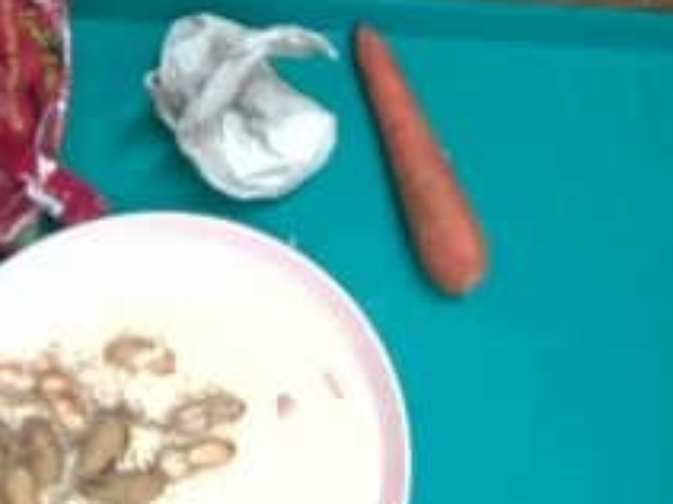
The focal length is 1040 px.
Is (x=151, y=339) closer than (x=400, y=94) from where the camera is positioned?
Yes

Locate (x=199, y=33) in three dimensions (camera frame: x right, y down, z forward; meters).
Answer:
(-0.054, -0.087, 0.413)

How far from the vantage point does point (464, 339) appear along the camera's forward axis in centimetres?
45.1

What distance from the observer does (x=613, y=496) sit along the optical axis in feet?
1.46

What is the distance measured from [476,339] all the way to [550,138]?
0.351ft

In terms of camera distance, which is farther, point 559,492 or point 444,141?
point 444,141

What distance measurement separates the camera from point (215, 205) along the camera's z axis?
17.45 inches

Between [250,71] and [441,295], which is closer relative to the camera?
[250,71]

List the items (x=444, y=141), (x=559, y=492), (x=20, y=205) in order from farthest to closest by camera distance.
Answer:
(x=444, y=141), (x=559, y=492), (x=20, y=205)

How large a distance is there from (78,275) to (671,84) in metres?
0.30

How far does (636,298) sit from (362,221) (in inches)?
5.27

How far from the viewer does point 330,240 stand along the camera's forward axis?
1.475 feet

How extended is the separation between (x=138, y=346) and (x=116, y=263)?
0.109 feet

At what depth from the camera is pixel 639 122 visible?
501 mm

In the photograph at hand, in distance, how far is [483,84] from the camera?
488 millimetres

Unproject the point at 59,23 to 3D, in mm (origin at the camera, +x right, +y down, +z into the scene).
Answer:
(-109, -91, 415)

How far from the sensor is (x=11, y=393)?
39.6cm

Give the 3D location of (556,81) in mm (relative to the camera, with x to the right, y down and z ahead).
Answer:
(109, -84, 497)

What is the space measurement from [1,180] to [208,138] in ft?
0.26

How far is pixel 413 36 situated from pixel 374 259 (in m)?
0.11

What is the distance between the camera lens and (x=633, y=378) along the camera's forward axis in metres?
0.46

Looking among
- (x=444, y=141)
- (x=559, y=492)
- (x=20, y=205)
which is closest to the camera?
(x=20, y=205)

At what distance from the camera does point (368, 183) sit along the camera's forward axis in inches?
18.14
